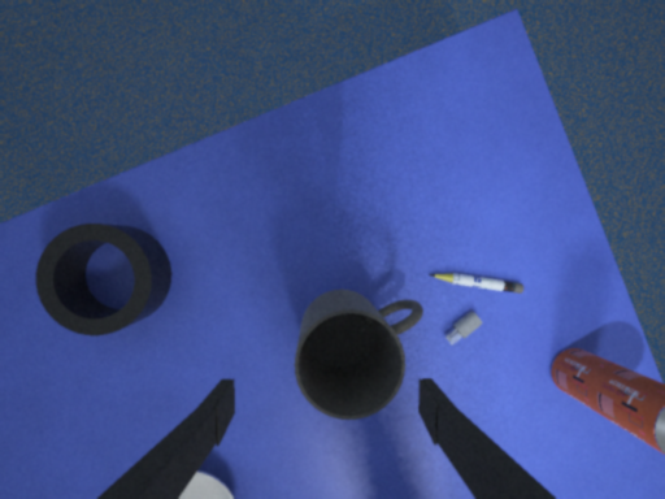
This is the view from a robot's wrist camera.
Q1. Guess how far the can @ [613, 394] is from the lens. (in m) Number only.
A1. 0.323

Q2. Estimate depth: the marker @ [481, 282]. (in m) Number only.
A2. 0.393

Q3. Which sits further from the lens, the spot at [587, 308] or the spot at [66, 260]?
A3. spot at [587, 308]

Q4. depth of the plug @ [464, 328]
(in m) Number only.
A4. 0.391

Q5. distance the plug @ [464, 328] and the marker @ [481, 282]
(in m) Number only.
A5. 0.054

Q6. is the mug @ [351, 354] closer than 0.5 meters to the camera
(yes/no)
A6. yes

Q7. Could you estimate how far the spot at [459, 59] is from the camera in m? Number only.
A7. 0.396

